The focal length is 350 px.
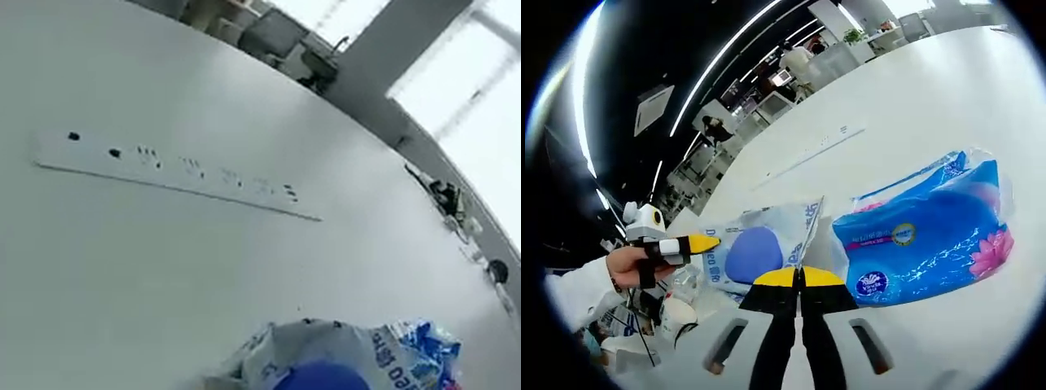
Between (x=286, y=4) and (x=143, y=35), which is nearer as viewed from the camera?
(x=143, y=35)

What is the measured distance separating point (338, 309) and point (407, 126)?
8.133 feet

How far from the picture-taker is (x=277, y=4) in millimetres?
3732

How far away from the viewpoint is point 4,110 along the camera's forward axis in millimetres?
199

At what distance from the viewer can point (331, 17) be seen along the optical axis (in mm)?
3181

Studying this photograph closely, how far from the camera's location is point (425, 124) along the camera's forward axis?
94.03 inches

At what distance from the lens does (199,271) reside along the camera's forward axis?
210 mm

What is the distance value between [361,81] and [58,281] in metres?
2.98

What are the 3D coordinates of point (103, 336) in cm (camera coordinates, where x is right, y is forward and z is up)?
(-7.2, 13.9, -6.3)

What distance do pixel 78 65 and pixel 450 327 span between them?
0.60 metres

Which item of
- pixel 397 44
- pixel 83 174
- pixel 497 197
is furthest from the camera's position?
pixel 397 44

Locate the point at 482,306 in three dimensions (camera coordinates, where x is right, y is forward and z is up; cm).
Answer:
(57.3, 72.6, -25.1)

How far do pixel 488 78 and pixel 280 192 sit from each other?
8.315ft

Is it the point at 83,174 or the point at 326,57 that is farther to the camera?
the point at 326,57

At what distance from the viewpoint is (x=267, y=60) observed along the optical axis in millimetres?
2651

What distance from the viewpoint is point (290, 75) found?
2961 mm

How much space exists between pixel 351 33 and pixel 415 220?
2795mm

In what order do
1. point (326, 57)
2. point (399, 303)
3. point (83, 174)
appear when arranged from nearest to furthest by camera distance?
point (83, 174), point (399, 303), point (326, 57)

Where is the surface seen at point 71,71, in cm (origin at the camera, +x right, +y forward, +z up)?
(-17.8, 29.3, 13.0)

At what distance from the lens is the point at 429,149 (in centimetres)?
229.7

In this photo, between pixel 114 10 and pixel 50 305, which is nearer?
pixel 50 305

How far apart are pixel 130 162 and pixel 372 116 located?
2.68m

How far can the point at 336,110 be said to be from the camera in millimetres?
1111
